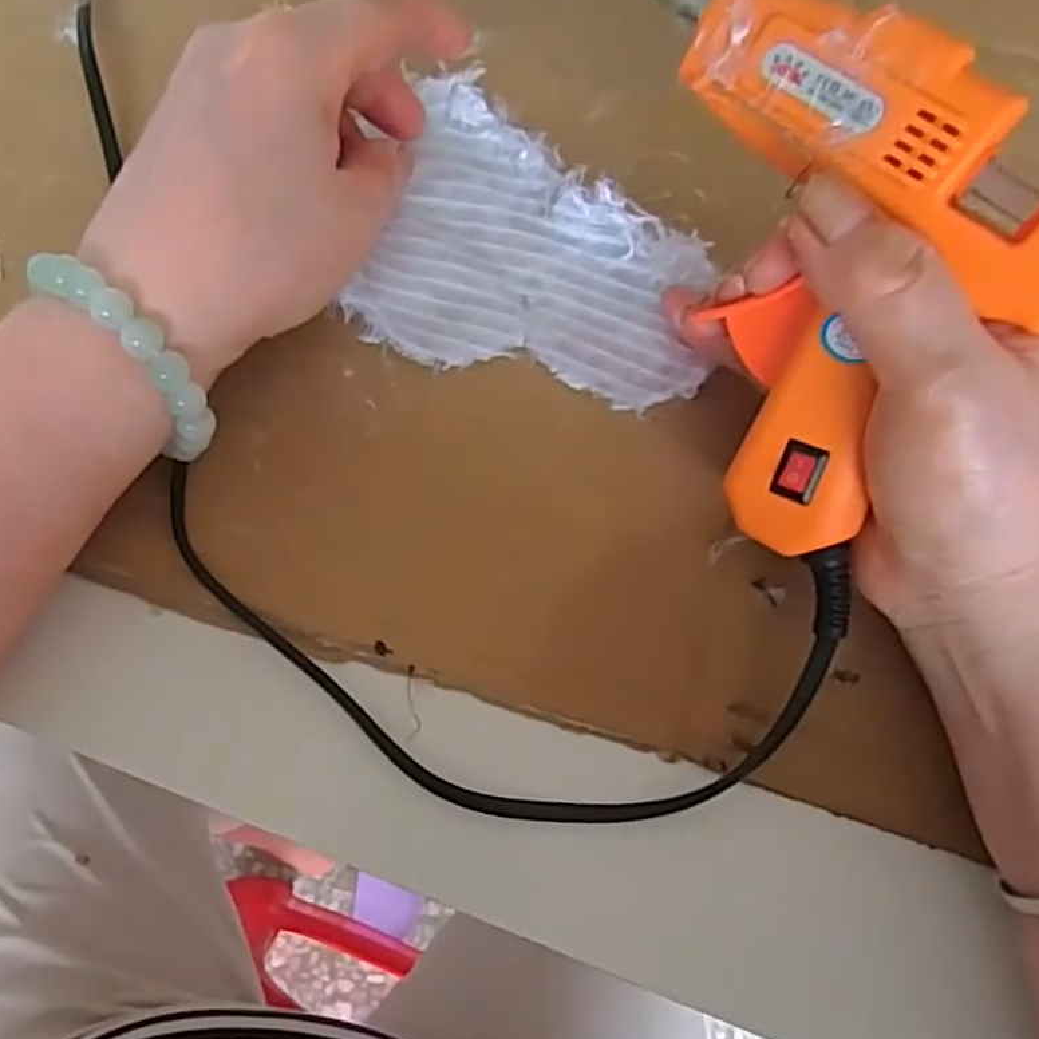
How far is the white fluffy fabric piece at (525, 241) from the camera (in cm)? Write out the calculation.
Endpoints: (366, 257), (707, 379)
Physical size ~ 11.6 cm
Size in pixels = sqrt((707 - 366)**2 + (379 - 257)**2) = 362 px
Focal length ~ 880 px
Depth = focal length * physical size / size in pixels = 880 * 11.6 / 362 = 28.2 cm
